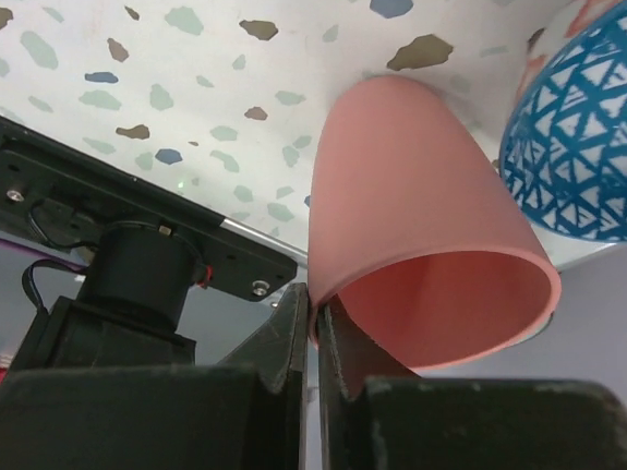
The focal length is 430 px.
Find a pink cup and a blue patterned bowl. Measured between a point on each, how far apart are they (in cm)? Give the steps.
Pink cup: at (467, 273), depth: about 16.4 cm
Blue patterned bowl: at (578, 151), depth: about 18.1 cm
Offset across the image: about 7.4 cm
Depth offset = 18.1 - 16.4 = 1.7 cm
Straight-line distance = sqrt(offset across the image^2 + depth offset^2) = sqrt(7.4^2 + 1.7^2) = 7.6 cm
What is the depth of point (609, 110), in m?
0.17
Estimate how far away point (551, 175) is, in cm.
17.6
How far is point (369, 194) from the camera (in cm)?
12.2
